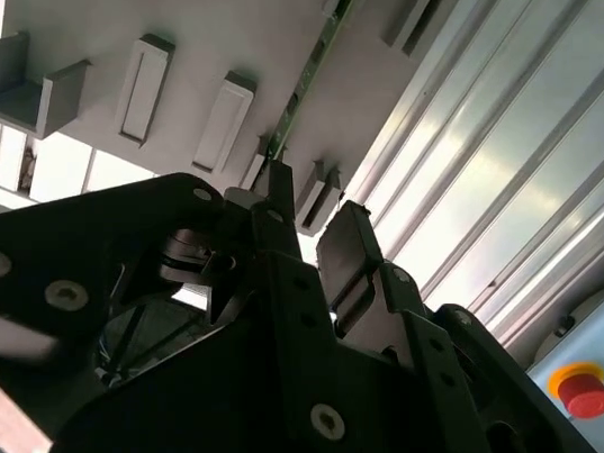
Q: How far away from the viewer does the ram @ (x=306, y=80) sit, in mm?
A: It's 235 mm away.
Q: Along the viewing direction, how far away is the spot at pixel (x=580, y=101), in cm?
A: Somewhere near 25.2 cm.
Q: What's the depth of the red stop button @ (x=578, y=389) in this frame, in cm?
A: Estimated at 29.0 cm.
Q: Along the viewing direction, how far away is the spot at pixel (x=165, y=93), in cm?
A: Approximately 24.2 cm.
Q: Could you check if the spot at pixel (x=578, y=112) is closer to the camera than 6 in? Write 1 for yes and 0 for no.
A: 0
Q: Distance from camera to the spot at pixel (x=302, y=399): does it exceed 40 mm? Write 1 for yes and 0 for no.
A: 1
